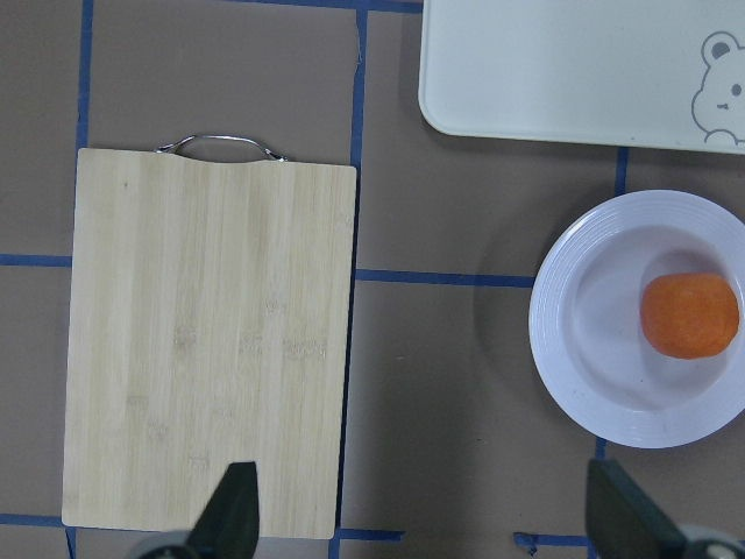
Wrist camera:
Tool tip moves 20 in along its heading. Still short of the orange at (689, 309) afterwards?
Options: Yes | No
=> No
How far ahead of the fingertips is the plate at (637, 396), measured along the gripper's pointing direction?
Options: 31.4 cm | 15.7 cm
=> 31.4 cm
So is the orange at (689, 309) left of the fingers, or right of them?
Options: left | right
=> right
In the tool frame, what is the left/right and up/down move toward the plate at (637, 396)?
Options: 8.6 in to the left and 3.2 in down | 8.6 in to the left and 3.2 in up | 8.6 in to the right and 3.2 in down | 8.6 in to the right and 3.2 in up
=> 8.6 in to the right and 3.2 in down
